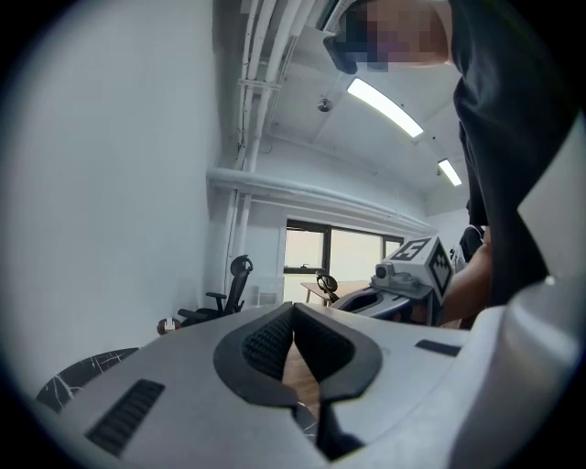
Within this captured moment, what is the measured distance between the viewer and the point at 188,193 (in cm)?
106.7

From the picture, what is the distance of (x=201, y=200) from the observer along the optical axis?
4.687ft

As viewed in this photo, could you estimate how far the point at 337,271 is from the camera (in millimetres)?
2751

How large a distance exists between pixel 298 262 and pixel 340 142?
2.472m

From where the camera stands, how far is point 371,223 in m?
2.960

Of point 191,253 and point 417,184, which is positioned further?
point 417,184

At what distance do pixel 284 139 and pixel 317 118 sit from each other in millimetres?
663

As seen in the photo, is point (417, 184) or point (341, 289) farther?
point (417, 184)

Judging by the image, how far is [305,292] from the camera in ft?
8.473

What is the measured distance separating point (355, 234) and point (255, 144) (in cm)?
264.4

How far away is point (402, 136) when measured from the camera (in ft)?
5.960

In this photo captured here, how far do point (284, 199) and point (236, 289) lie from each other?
1.567m

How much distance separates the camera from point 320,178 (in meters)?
2.304

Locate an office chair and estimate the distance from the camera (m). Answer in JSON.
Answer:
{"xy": [234, 291], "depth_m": 1.014}

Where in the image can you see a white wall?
(120, 182)

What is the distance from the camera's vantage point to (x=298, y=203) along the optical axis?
7.459 ft

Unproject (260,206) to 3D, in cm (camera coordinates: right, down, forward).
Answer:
(-51.1, -46.3, 212.4)

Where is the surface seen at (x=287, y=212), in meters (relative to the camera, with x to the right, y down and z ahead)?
(-0.097, -0.398, 2.281)

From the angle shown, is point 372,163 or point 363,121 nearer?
point 363,121
